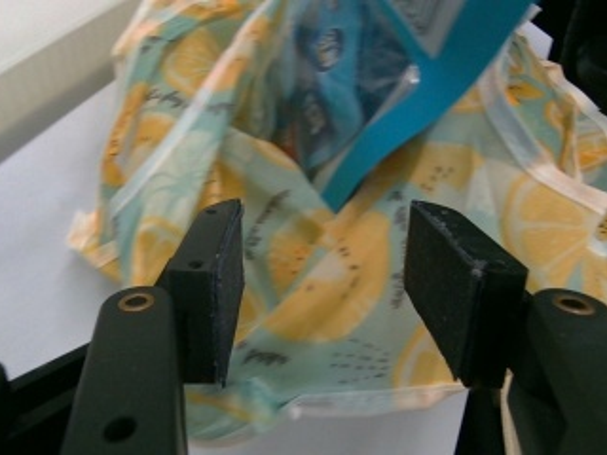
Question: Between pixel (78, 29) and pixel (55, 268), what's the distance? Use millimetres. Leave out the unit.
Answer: 120

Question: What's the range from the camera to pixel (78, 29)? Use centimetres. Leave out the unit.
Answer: 20.0

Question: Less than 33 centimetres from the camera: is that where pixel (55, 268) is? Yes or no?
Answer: Yes

